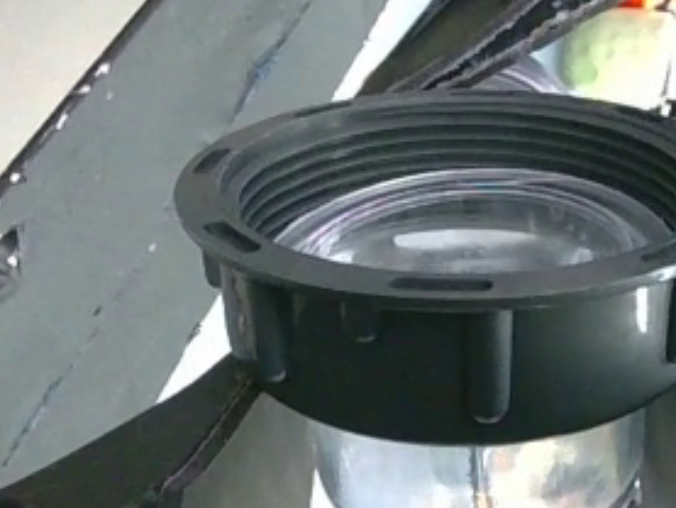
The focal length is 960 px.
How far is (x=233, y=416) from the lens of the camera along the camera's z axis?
0.322 feet

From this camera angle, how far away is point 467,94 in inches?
5.73

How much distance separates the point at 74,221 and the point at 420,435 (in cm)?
22.8

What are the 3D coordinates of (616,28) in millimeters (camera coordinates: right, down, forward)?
(254, -206, 838)

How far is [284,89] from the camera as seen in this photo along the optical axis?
0.40 meters

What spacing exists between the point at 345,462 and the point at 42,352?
234 mm

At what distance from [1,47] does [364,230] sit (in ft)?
0.55

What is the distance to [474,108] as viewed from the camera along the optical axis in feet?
0.47

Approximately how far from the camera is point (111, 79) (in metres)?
0.31

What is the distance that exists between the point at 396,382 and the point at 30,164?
0.21m

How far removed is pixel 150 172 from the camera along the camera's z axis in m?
0.34

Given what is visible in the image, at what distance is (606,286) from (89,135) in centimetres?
24.2

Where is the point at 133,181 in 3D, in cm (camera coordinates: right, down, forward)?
(-6.7, -2.4, 32.8)

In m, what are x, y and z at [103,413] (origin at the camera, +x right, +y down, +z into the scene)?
(-0.078, 0.054, 0.338)

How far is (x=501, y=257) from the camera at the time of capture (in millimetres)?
131

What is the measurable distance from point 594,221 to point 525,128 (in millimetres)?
20

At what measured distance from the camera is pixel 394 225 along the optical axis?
0.14m

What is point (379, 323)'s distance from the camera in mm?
94
